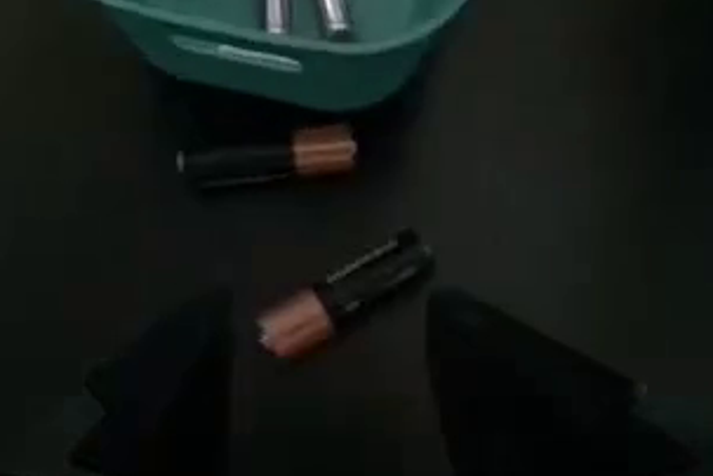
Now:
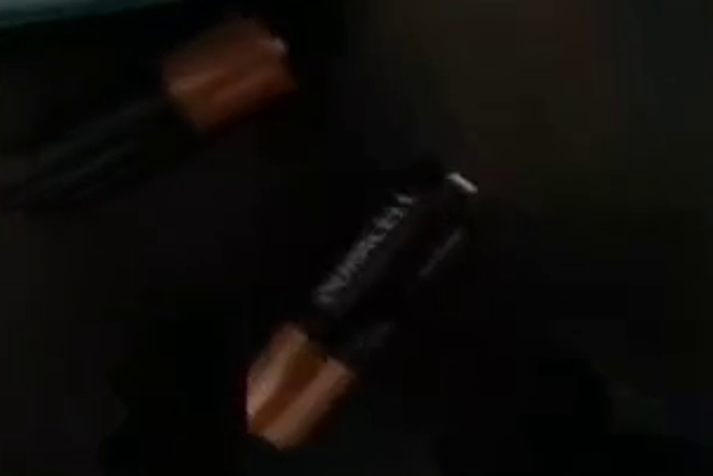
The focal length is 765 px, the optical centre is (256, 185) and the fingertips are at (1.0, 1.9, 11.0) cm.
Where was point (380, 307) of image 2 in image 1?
[358, 295]
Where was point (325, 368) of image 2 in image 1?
[320, 319]
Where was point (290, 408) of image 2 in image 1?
[294, 335]
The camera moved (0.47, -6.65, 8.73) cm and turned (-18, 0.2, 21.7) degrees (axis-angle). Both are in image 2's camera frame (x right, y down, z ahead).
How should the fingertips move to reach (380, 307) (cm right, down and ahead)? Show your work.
In image 1: (358, 295)
Lens distortion: small
Without the rotation = (358, 295) rotated by (18, -0.2, -21.7) degrees = (345, 12)
Disparity in y = 12 - 307 = -295 px
Pixels from centre = 12 - 185 = -173 px
Depth = (focal length * move down - pixels from centre * move ahead) / disparity = (765 * (-6.65) - (-173) * 8.73) / (-295) = (-5087.25 - (-1510.29)) / (-295) = -3576.96 / (-295) = 12.1 cm
Right of the camera = (x - centre x) * depth / focal length = (380 - 256) * 12.1 / 765 = 2.0 cm
Down from the camera = (y - centre y) * depth / focal length = (307 - 185) * 12.1 / 765 = 1.9 cm
From the fingertips = (right, down, depth) - fingertips = (2.0, 1.9, 12.1) - (1.0, 1.9, 11.0) = (1.0, 0.0, 1.1) cm
Would the fingertips close on that exact spot? maybe
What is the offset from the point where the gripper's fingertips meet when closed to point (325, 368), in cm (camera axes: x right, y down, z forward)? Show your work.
In image 1: (320, 319)
Lens distortion: small
Without the rotation = (320, 319) rotated by (18, -0.2, -21.7) degrees = (317, 50)
Disparity in y = 50 - 368 = -318 px
Pixels from centre = 50 - 185 = -135 px
Depth = (focal length * move down - pixels from centre * move ahead) / disparity = (765 * (-6.65) - (-135) * 8.73) / (-318) = (-5087.25 - (-1178.55)) / (-318) = -3908.7 / (-318) = 12.3 cm
Right of the camera = (x - centre x) * depth / focal length = (325 - 256) * 12.3 / 765 = 1.1 cm
Down from the camera = (y - centre y) * depth / focal length = (368 - 185) * 12.3 / 765 = 2.9 cm
From the fingertips = (right, down, depth) - fingertips = (1.1, 2.9, 12.3) - (1.0, 1.9, 11.0) = (0.1, 1.0, 1.3) cm
Would the fingertips close on that exact spot? maybe
